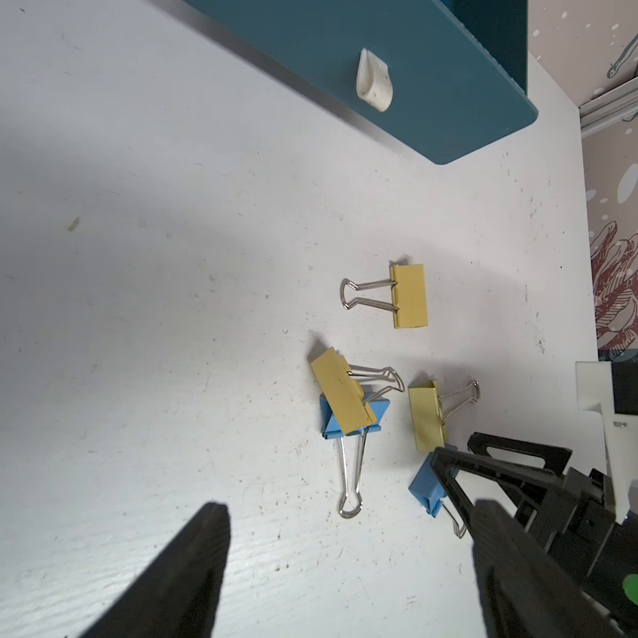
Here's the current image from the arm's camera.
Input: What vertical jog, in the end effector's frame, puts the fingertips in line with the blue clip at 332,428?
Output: down: 9.1 cm
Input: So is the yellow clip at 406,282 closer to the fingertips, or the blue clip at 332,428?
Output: the blue clip
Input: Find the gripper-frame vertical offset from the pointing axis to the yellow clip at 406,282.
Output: down: 3.0 cm
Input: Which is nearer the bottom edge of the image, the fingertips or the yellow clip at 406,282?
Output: the fingertips
